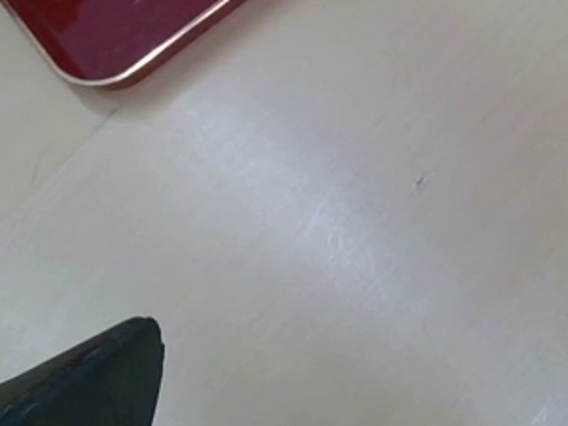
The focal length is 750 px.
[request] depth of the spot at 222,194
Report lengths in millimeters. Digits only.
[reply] 362
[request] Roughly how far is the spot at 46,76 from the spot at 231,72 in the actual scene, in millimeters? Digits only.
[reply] 97
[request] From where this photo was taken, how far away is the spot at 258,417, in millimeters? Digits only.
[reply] 329
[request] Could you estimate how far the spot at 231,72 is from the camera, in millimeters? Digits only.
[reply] 380
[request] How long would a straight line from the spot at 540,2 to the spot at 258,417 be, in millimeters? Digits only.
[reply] 237
